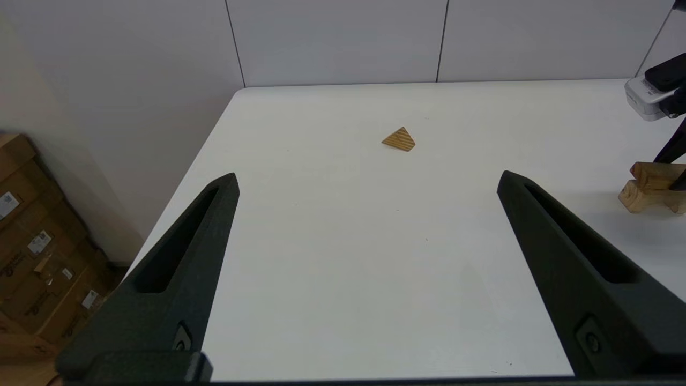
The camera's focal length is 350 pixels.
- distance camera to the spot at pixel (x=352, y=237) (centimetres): 39.3
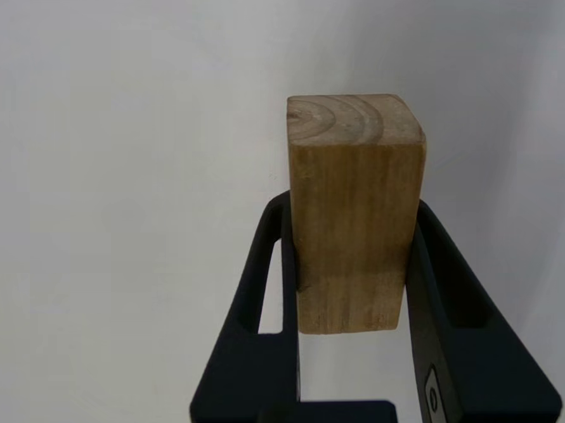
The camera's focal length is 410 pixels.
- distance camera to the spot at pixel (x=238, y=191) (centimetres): 17.3
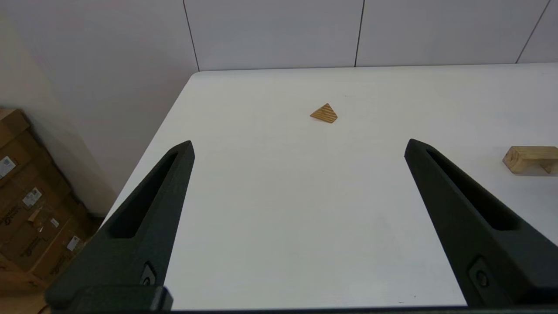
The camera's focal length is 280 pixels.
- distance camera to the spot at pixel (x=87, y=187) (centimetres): 111.9
